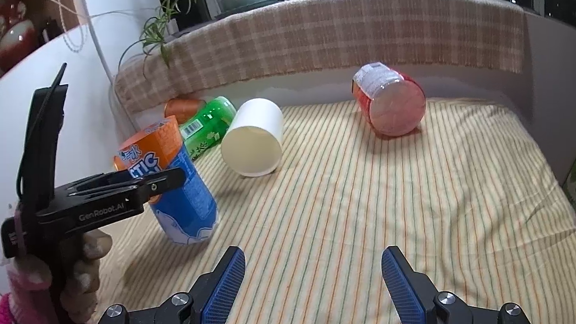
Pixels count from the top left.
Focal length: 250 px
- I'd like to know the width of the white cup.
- 6.8 centimeters.
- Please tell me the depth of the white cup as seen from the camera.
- 26.8 centimeters.
